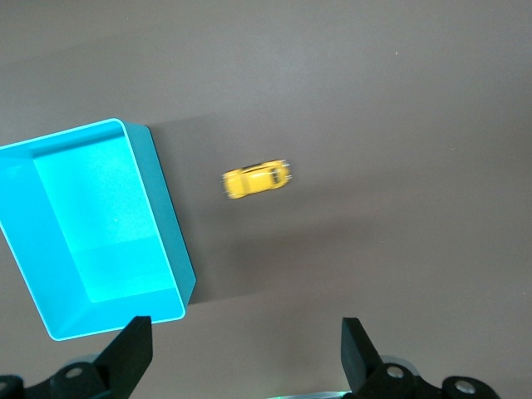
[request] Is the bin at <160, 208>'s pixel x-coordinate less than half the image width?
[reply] yes
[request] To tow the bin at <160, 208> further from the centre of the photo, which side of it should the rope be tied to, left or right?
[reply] left
